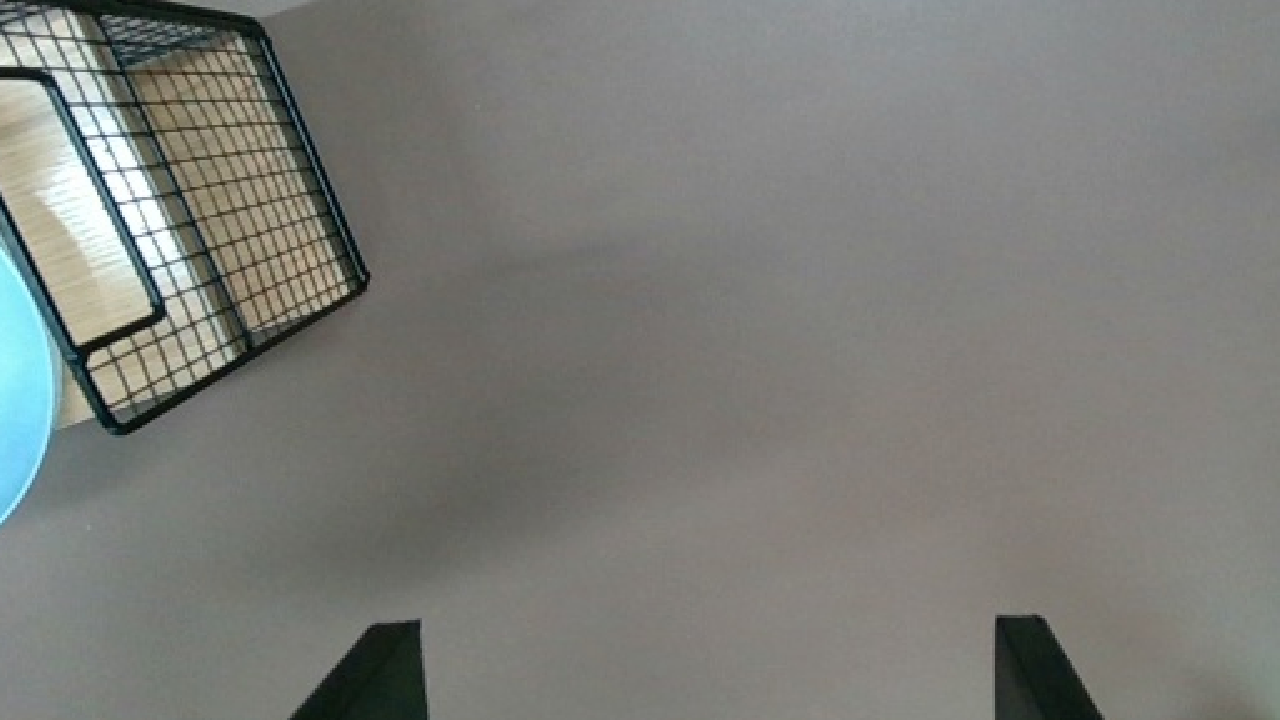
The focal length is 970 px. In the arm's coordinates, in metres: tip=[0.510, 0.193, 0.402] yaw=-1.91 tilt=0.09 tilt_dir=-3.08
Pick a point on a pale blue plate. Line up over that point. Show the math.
Pale blue plate: pixel (13, 391)
Where the gripper would land: (723, 246)
Offset right in the image ≈ -0.286 m
Offset up in the image ≈ -0.027 m
Image right, in the arm's axes = (cos(yaw), sin(yaw)) = (cos(-1.91), sin(-1.91)) = (-0.333, -0.943)
Image up, in the arm's axes = (-sin(yaw), cos(yaw)) = (0.943, -0.333)
Move = offset right * image right + offset up * image up = -0.286 * (-0.333, -0.943) + (-0.027) * (0.943, -0.333) = (0.070, 0.279) m
Target = tip + move = (0.510, 0.193) + (0.070, 0.279) = (0.580, 0.472) m
Distance to move = sqrt(0.070^2 + 0.279^2) = 0.288 m
Already lined up (within 0.02 m)? 0.288 >= 0.02, so no
